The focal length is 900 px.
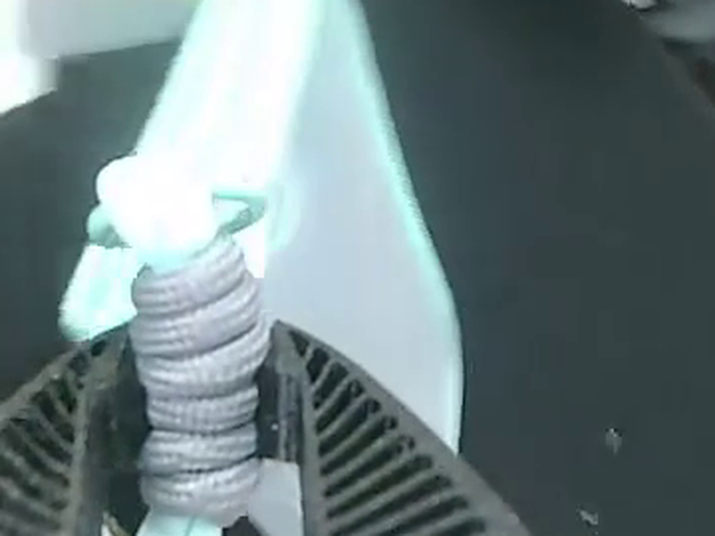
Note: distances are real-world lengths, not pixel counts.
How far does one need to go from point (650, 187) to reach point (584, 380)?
10.9 cm

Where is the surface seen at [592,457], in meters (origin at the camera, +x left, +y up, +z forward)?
(-0.095, -0.077, 0.385)

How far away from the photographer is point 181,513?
0.126 metres

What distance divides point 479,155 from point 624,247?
7.9 cm

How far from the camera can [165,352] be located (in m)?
0.122

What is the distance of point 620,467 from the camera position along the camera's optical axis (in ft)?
1.275

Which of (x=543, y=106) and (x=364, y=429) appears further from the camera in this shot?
(x=543, y=106)

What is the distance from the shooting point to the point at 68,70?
0.348 m

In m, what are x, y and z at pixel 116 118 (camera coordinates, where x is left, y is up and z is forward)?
(0.095, 0.059, 0.346)

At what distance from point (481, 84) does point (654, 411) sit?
0.166 meters

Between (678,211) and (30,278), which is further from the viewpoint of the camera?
(678,211)

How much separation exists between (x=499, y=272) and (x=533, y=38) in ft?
0.432

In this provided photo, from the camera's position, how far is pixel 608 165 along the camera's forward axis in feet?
1.452

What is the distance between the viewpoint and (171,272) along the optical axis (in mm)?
121

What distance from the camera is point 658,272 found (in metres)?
0.431

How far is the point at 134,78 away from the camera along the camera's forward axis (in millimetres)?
357

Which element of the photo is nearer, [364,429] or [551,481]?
[364,429]

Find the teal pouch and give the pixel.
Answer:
(330, 165)
